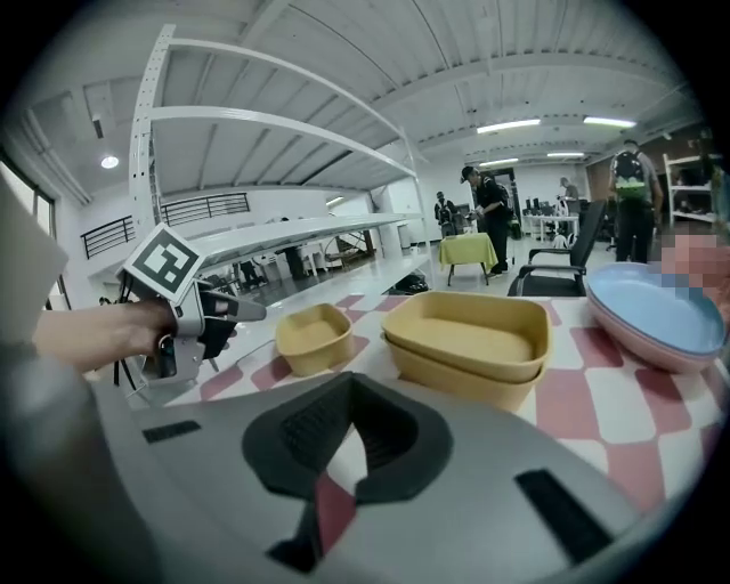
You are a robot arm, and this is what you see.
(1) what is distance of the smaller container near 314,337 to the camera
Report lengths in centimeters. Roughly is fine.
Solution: The camera is 32 centimeters from the smaller container near 314,337.
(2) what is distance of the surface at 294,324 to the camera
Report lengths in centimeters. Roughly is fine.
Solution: The camera is 35 centimeters from the surface at 294,324.
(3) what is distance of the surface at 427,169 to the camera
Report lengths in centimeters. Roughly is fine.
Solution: The camera is 419 centimeters from the surface at 427,169.
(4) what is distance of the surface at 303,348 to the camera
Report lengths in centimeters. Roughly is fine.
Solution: The camera is 29 centimeters from the surface at 303,348.
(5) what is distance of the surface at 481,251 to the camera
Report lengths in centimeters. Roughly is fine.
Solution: The camera is 185 centimeters from the surface at 481,251.
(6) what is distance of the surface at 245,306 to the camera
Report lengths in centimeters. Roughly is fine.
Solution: The camera is 21 centimeters from the surface at 245,306.
